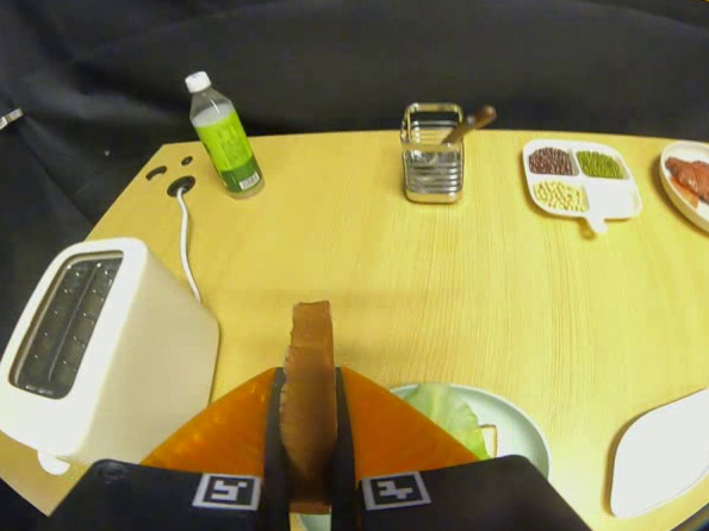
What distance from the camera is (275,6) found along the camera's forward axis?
47.8 cm

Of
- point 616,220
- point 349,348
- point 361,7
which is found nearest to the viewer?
point 349,348

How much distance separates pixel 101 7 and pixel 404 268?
0.769m

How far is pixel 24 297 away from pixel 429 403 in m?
0.990

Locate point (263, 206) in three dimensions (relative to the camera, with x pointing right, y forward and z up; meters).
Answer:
(-0.133, 0.557, 0.098)

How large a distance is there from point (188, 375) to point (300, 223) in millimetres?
284

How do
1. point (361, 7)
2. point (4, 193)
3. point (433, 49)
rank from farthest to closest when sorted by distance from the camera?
point (4, 193) > point (433, 49) > point (361, 7)

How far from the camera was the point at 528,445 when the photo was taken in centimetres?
27.3

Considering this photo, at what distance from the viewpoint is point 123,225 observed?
0.594 m

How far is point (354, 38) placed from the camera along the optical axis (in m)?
0.522

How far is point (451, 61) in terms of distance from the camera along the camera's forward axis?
0.534m

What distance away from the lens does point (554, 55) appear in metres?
0.486

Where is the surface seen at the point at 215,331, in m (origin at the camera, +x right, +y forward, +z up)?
(-0.140, 0.377, -0.080)

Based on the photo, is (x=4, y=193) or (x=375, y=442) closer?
(x=375, y=442)

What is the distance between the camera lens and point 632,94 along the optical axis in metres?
0.508

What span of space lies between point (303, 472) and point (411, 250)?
382 millimetres

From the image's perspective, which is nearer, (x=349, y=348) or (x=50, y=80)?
(x=349, y=348)

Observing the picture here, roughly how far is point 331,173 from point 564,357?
0.444 metres

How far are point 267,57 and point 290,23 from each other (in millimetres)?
87

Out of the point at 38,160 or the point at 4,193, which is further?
the point at 38,160

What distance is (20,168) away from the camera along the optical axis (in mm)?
696

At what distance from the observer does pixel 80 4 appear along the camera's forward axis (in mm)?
448

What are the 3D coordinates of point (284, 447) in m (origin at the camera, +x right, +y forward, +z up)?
(-0.018, 0.096, -0.058)
